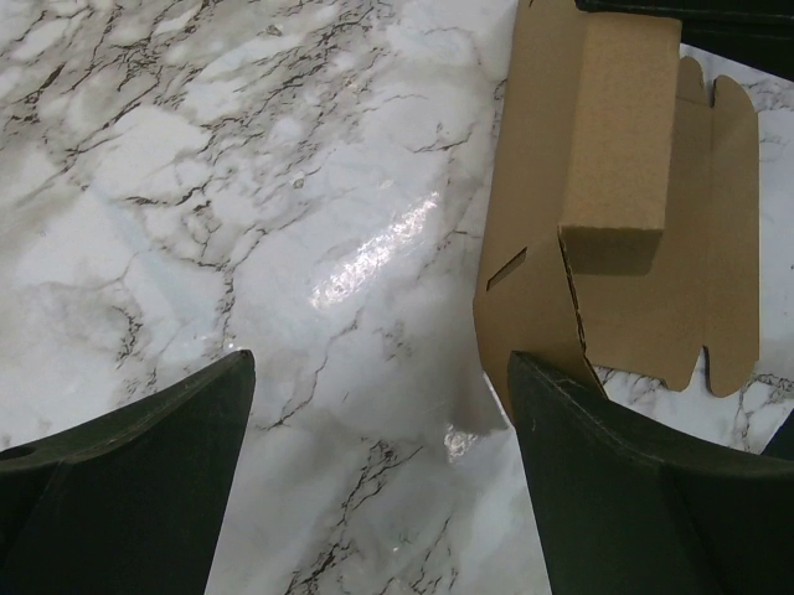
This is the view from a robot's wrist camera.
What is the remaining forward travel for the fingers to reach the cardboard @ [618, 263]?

9 millimeters

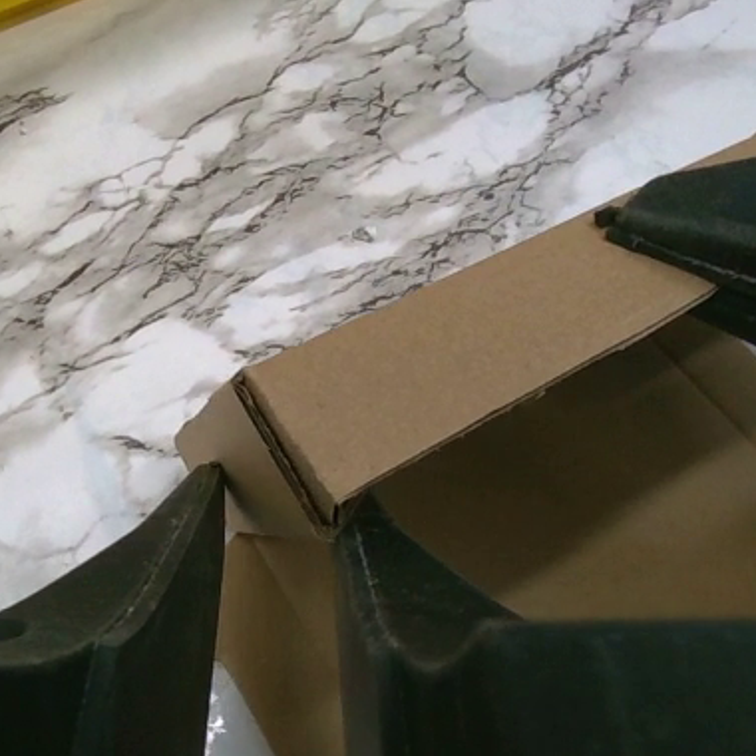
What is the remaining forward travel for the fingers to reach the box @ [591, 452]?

32 millimeters

